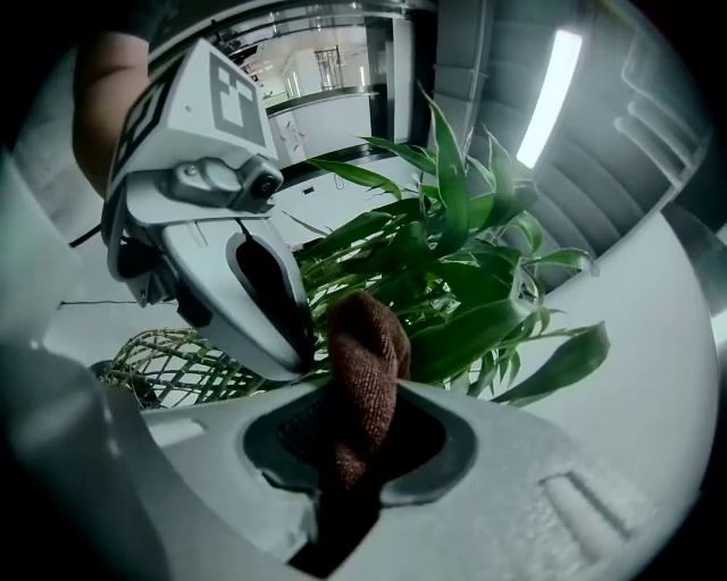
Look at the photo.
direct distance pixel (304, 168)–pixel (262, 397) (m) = 2.75
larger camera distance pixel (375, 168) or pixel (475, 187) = pixel (375, 168)
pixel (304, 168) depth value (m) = 2.02
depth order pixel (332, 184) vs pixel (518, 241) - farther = pixel (332, 184)
